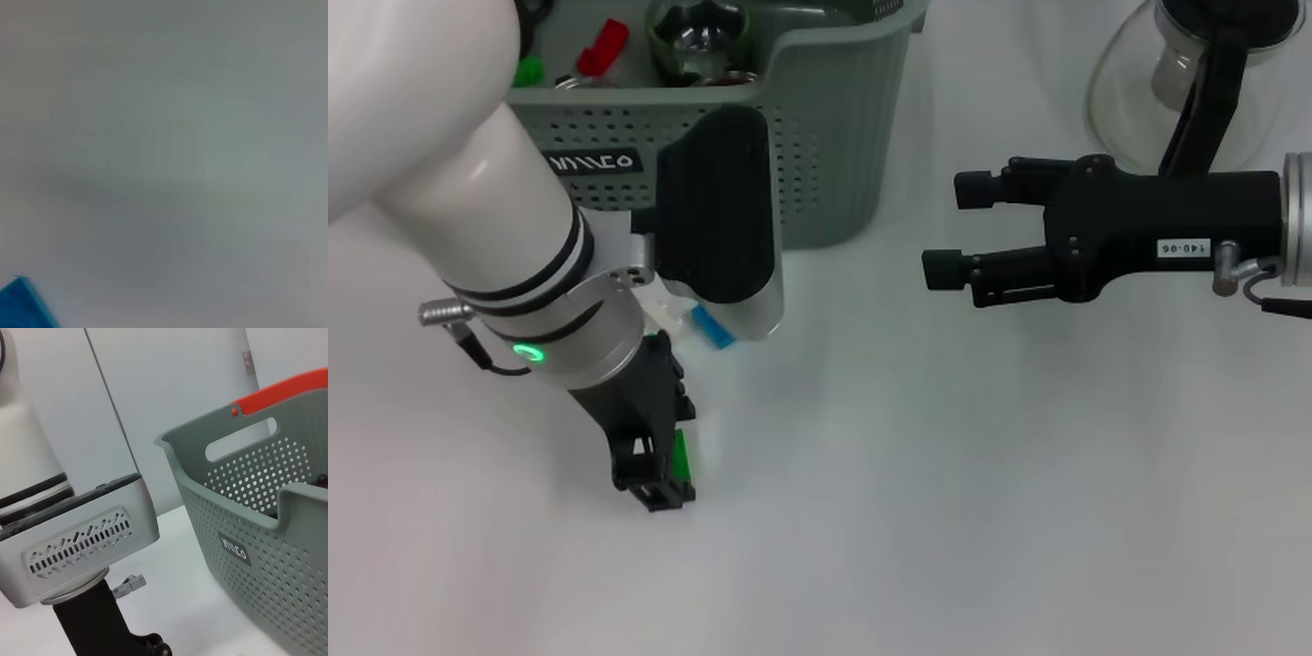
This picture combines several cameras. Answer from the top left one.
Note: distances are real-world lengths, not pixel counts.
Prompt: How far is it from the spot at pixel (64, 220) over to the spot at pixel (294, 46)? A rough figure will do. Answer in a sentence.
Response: My estimate is 5 inches.

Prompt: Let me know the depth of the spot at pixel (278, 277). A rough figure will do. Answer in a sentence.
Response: Its depth is about 8 inches.

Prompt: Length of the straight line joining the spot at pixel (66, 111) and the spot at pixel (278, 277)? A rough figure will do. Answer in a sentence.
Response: It comes to 4 inches.

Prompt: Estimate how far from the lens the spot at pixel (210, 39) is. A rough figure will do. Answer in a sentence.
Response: I'd say 8 inches.

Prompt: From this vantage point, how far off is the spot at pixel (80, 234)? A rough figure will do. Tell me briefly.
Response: Estimated at 8 inches.

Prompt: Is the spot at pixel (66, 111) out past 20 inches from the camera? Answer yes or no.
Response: no

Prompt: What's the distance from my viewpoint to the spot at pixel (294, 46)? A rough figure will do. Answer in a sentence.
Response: The depth is 8 inches.

